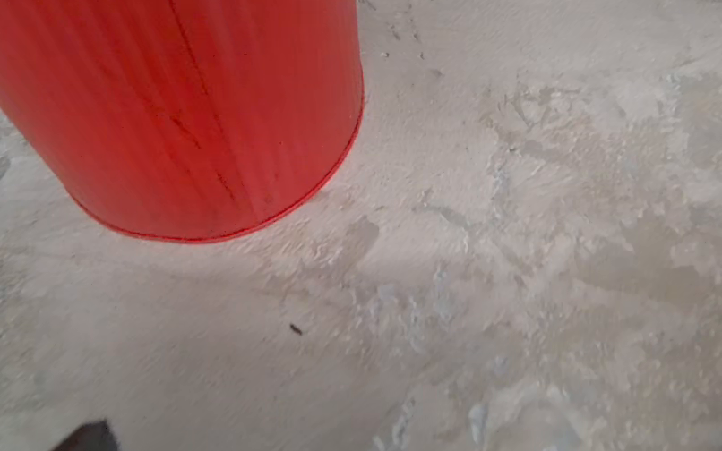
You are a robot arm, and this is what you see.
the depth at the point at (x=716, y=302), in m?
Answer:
The point at (x=716, y=302) sits about 0.174 metres away.
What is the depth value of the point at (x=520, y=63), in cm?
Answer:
Approximately 21.6 centimetres.
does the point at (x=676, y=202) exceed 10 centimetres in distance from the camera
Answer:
yes
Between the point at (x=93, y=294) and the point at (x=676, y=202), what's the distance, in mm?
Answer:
182 millimetres
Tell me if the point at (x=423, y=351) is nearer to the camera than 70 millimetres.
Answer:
no
